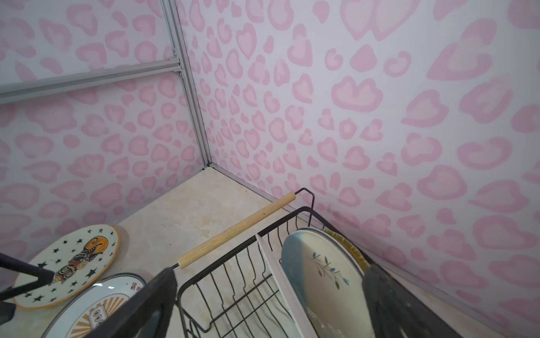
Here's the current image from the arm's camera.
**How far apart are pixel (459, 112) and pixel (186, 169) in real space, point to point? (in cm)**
Looks like 87.7 cm.

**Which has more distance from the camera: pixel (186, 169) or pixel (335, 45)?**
Farther: pixel (186, 169)

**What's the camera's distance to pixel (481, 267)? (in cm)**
That's 37.8 cm.

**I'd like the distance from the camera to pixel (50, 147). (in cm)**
Maybe 50.9 cm.

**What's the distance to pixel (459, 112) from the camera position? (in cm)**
Maybe 30.7 cm.

